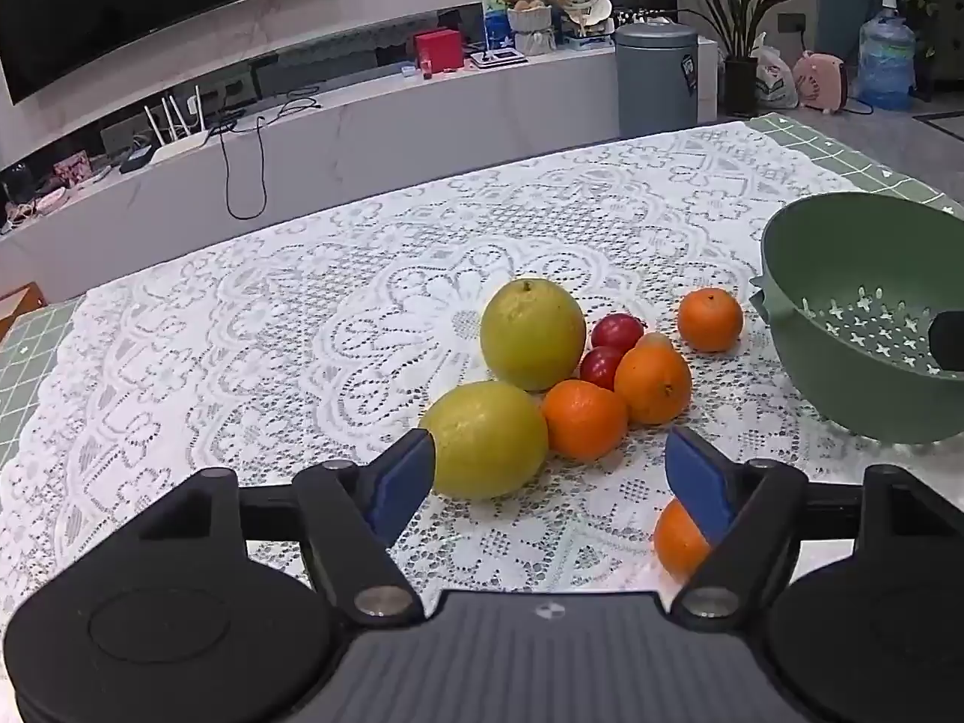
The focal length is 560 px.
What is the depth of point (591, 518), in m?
0.270
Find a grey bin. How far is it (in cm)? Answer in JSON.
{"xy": [656, 54], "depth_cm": 145.3}
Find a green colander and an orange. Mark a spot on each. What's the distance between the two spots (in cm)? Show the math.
Green colander: pixel (860, 270), depth ≈ 37.3 cm
Orange: pixel (585, 415), depth ≈ 28.1 cm
Gap in the image plane ≈ 23.0 cm
Depth gap = 37.3 - 28.1 = 9.2 cm
Distance = √(gap in the image plane² + depth gap²) = √(23.0² + 9.2²) = 24.8 cm
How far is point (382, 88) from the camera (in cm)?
152.8
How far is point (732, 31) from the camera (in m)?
1.820
